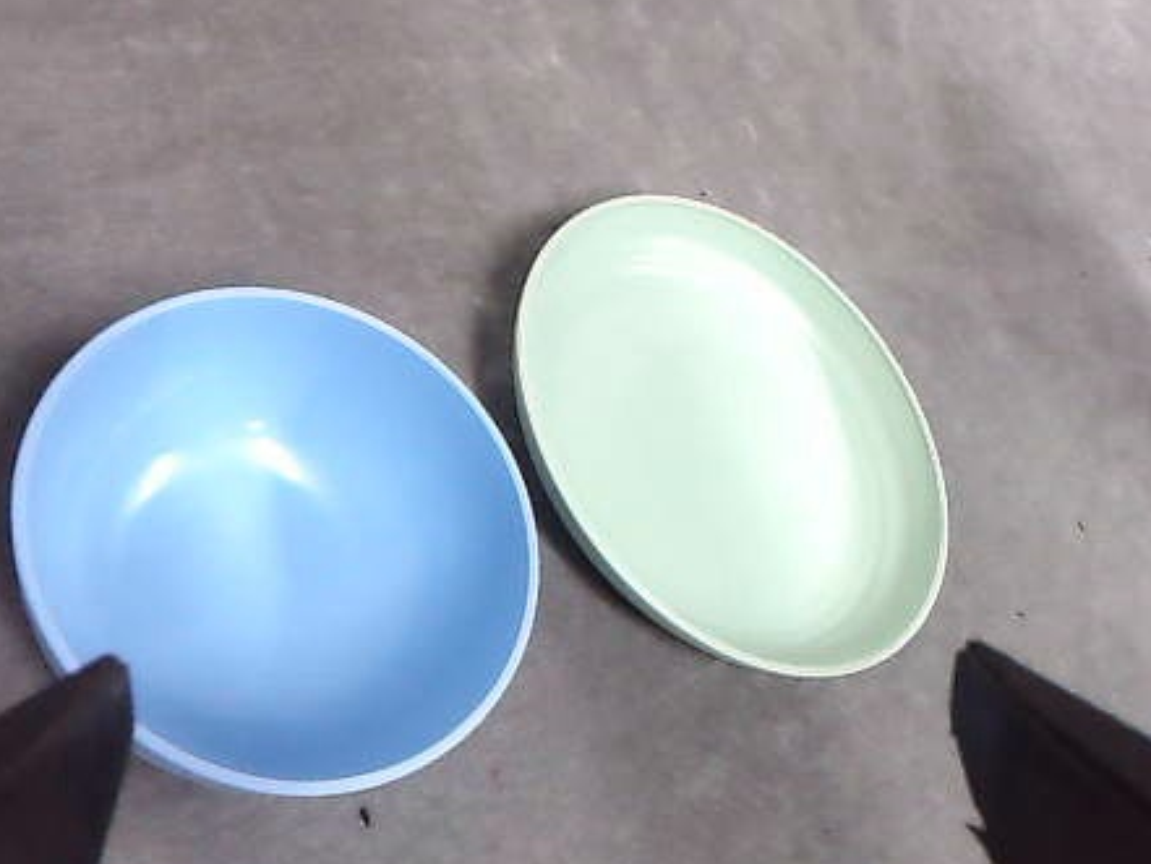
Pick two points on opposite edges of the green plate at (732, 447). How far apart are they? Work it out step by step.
Actual span ~ 19.6 cm
Edge pixels: (581, 216), (878, 661)
Span in the image = sqrt((878 - 581)**2 + (661 - 216)**2) = 535 px
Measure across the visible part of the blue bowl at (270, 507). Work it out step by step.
Actual span ~ 13.4 cm
Edge pixels: (82, 353), (470, 730)
Span in the image = sqrt((470 - 82)**2 + (730 - 353)**2) = 541 px
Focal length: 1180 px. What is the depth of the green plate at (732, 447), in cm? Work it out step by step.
Distance from the camera = focal length * actual span / span in the image = 1180 * 19.6 / 535 = 43.2 cm
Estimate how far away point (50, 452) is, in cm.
28.8
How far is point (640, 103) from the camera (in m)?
0.547
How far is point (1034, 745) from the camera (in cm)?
10.2
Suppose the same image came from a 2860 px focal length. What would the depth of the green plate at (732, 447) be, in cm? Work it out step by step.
Distance from the camera = focal length * actual span / span in the image = 2860 * 19.6 / 535 = 104.8 cm
